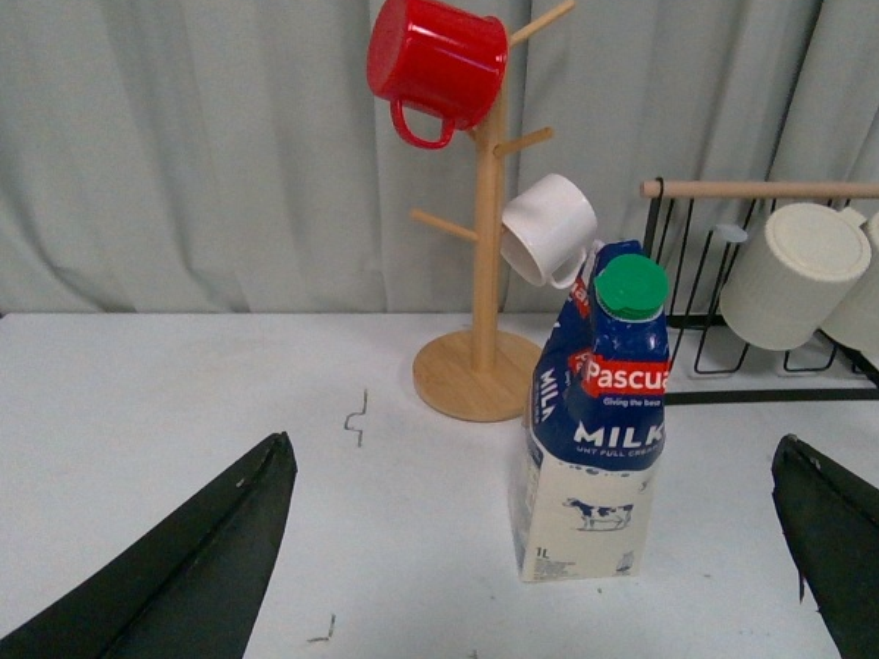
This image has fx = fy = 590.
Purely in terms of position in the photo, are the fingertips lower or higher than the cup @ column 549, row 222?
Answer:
lower
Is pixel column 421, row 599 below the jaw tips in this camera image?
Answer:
yes
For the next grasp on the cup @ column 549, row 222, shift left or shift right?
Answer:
right
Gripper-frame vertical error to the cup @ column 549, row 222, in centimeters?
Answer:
down 9.6 cm
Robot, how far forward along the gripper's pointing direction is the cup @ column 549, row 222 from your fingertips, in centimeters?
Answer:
35.4 cm
